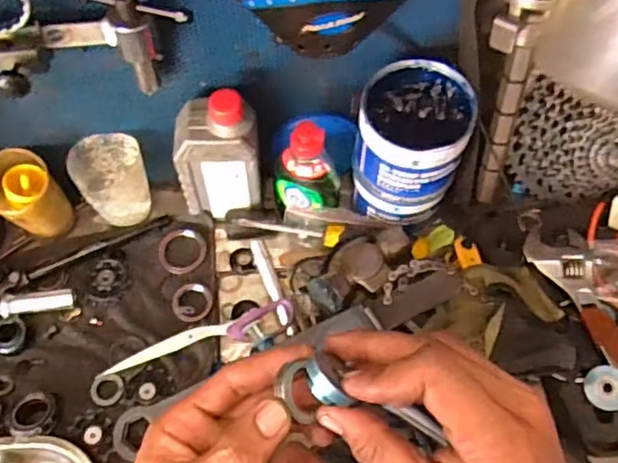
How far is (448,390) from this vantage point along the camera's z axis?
0.809 ft

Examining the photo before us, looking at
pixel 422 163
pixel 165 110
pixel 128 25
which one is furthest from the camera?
pixel 165 110

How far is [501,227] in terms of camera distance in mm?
635

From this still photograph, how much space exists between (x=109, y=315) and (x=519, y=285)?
1.353 feet

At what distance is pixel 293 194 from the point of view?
613 mm

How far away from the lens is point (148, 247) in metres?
0.648

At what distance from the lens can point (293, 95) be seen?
0.609 meters

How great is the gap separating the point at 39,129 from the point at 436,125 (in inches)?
15.61

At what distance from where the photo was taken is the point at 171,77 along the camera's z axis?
0.554 m

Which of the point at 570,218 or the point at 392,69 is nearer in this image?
the point at 392,69

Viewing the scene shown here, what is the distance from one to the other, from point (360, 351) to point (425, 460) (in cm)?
5.8

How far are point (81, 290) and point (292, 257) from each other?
0.746ft

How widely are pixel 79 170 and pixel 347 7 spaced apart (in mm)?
335

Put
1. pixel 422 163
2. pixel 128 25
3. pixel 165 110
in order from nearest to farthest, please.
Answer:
pixel 128 25, pixel 422 163, pixel 165 110

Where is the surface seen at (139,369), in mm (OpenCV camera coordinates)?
(-169, 137, 586)

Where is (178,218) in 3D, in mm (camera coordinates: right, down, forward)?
(-148, -15, 669)

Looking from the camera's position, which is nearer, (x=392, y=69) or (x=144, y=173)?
(x=392, y=69)

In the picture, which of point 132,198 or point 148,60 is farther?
point 132,198

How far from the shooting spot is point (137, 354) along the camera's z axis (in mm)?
589

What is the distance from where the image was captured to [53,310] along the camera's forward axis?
608 millimetres

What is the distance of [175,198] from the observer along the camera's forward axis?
0.682 m

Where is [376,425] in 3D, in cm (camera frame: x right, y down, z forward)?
(3.2, 9.1, 27.8)

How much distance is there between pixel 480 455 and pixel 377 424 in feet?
0.168
